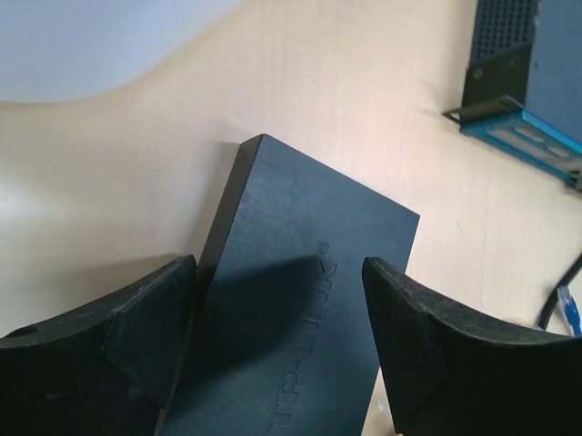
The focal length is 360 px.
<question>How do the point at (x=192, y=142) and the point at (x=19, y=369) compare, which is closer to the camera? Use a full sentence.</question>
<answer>When the point at (x=192, y=142) and the point at (x=19, y=369) are compared by distance to the camera, the closer is the point at (x=19, y=369).</answer>
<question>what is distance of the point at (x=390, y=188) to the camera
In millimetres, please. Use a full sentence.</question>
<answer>Relative to the camera, the point at (x=390, y=188) sits at a depth of 211 millimeters.</answer>
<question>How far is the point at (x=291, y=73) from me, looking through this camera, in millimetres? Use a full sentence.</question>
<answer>The point at (x=291, y=73) sits 175 millimeters from the camera.</answer>
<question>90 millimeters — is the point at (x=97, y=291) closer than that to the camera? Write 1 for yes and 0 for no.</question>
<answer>0</answer>
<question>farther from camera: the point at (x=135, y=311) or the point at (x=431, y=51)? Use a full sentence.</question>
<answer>Of the point at (x=135, y=311) and the point at (x=431, y=51), the one with the larger depth is the point at (x=431, y=51).</answer>
